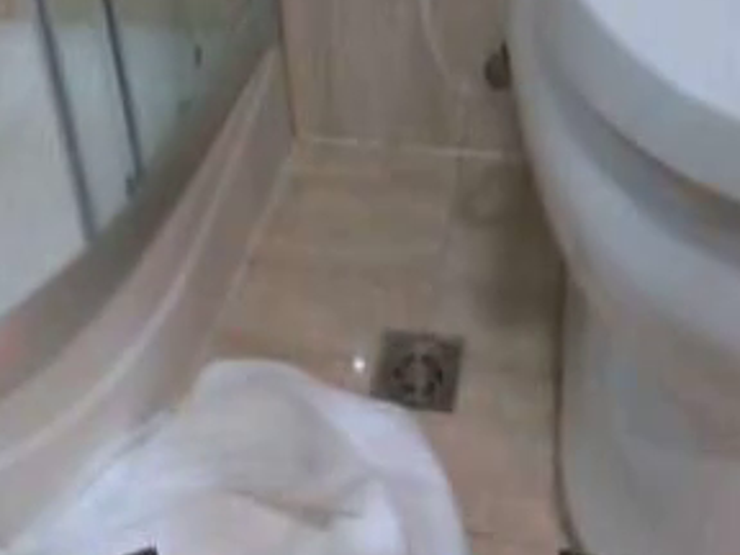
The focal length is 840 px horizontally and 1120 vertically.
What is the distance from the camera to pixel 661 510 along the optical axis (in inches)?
28.55

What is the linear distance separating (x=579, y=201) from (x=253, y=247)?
0.693 metres

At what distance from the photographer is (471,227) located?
119.4 centimetres

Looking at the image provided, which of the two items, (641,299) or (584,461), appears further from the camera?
(584,461)

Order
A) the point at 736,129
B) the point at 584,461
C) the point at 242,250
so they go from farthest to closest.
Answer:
the point at 242,250 > the point at 584,461 > the point at 736,129

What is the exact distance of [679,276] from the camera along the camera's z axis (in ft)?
1.650

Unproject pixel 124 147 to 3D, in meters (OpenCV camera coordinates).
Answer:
(-0.275, -0.108, 0.914)

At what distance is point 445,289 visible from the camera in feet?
3.661

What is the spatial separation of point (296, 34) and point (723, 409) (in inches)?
32.52

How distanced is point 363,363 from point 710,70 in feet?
2.096

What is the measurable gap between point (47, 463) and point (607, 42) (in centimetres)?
65.7

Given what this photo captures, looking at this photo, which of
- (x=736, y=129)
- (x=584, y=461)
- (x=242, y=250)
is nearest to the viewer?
(x=736, y=129)

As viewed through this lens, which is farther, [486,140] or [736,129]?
[486,140]

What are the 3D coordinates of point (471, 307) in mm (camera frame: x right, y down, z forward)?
(129, 29, 1096)

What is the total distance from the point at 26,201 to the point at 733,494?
906mm

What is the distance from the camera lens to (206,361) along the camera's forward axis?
3.413 feet

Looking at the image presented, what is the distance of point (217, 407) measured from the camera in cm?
91.2

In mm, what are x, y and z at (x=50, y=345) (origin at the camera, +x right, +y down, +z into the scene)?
(-334, 53, 845)

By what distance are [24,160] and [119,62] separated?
40.0 centimetres

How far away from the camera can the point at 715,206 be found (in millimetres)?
470

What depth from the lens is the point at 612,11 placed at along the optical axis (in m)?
0.493

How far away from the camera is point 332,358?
104.8 centimetres
